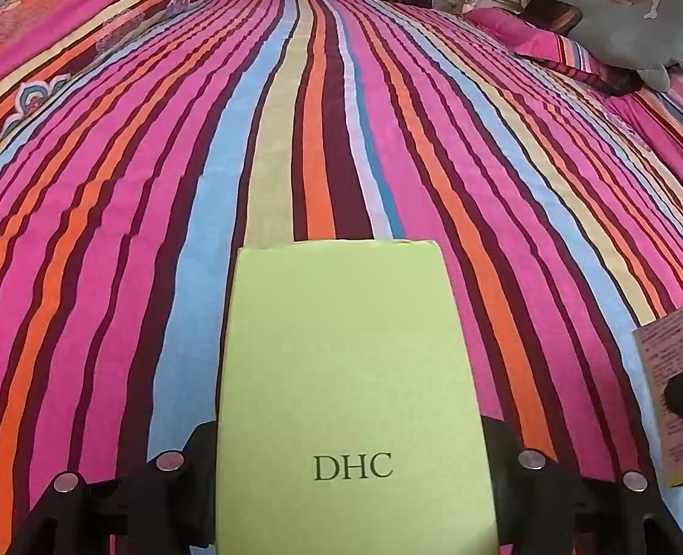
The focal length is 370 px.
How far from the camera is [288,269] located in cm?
8.6

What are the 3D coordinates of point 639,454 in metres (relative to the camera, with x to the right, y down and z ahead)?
(0.174, 0.100, 0.146)

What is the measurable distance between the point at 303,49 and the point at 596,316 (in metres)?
0.50

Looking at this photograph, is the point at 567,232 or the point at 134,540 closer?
the point at 134,540

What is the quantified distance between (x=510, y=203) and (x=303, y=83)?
0.26 meters

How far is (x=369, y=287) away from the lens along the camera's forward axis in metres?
0.08

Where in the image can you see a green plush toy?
[647, 29]

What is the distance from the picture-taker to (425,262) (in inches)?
3.53

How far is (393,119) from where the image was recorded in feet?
1.11

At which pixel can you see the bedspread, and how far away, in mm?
(109, 271), 187 mm

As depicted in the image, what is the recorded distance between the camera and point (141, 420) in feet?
0.45

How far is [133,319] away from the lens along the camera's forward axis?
0.17 meters

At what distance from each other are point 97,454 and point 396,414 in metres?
0.14

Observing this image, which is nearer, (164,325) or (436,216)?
(164,325)

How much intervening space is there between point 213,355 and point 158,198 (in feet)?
0.43

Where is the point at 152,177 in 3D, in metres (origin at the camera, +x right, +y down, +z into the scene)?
(-0.140, -0.076, 0.245)

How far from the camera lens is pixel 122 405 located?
0.463 ft

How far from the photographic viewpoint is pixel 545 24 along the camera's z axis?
81.1cm

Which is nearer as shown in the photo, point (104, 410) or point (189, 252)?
point (104, 410)
